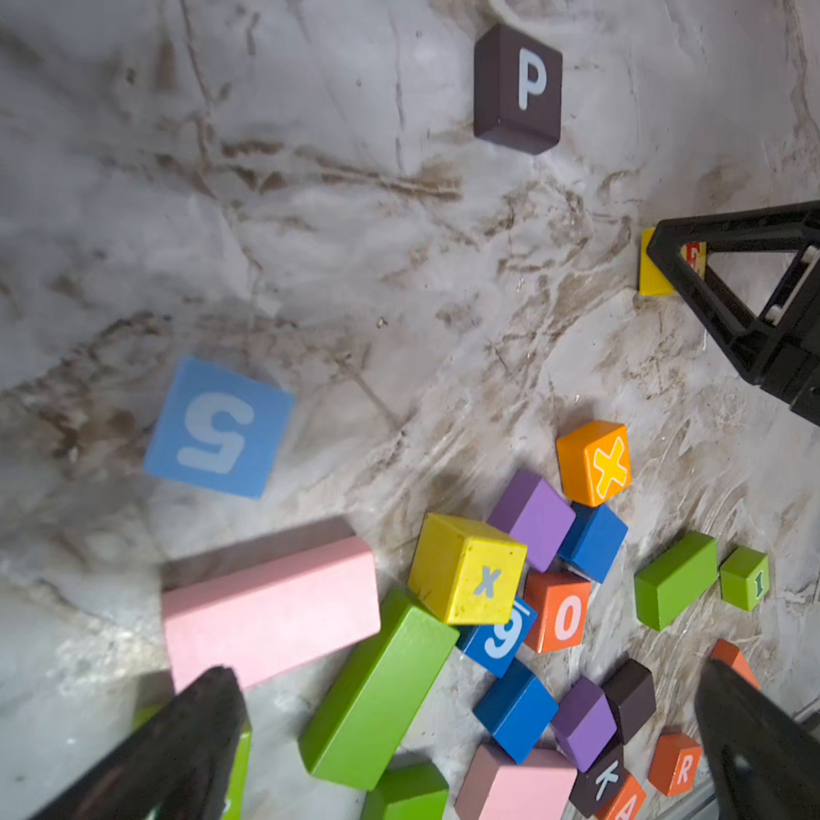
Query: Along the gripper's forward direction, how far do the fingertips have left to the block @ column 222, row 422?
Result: Estimated 48 mm.
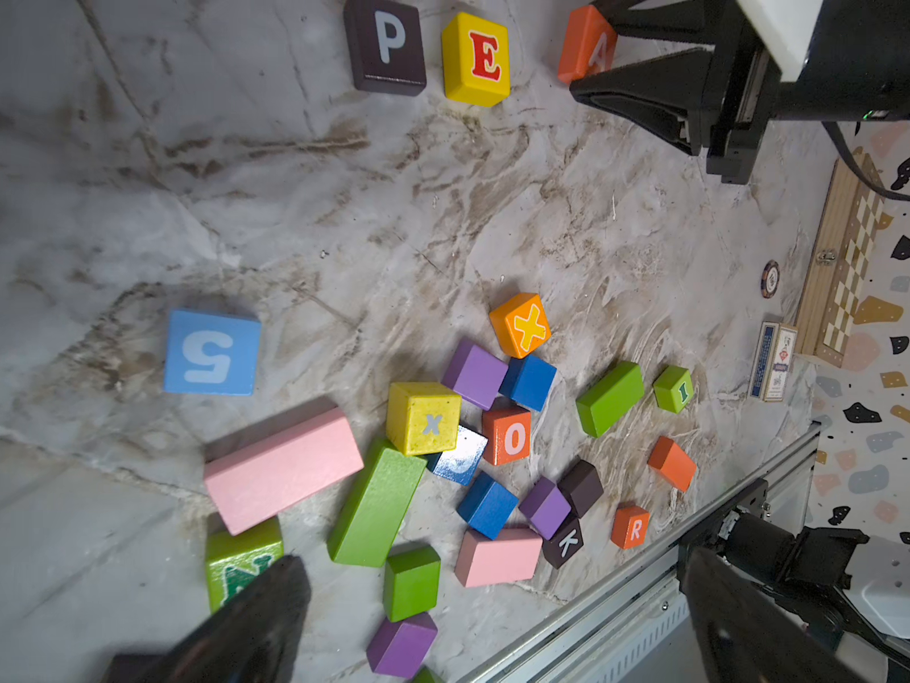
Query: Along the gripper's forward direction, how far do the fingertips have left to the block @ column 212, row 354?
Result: Estimated 74 mm.
